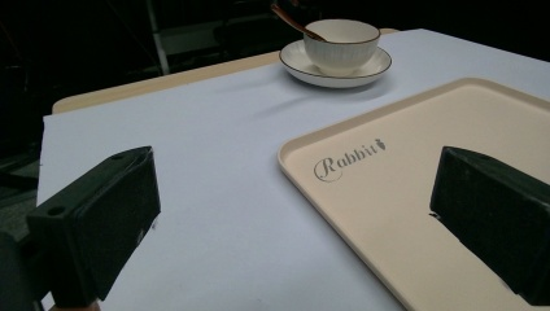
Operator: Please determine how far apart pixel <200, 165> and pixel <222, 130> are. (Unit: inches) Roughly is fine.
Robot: 3 in
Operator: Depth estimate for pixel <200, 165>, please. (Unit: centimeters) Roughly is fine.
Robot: 30 cm
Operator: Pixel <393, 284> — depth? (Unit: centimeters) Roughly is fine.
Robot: 19 cm
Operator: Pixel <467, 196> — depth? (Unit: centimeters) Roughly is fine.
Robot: 8 cm
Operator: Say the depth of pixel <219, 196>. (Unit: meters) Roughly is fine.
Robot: 0.27 m
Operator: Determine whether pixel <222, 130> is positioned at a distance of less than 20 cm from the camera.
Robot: No
